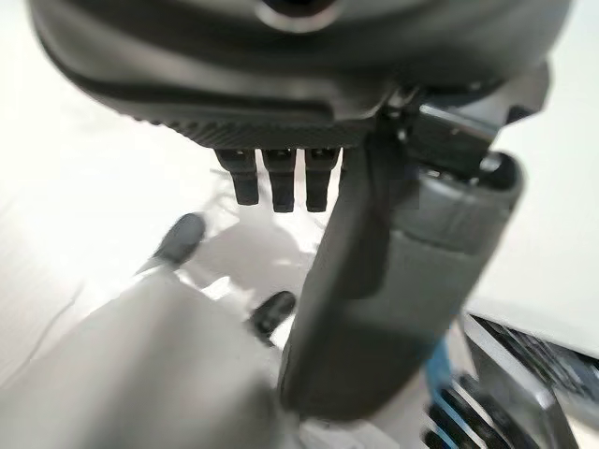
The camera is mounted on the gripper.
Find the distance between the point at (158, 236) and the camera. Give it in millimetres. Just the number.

581

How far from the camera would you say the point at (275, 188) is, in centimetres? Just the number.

15.6

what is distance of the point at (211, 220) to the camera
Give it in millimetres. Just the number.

609

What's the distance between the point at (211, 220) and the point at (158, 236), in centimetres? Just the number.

10.5

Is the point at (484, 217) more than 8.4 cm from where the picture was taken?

no

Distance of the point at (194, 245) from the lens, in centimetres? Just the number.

57.7

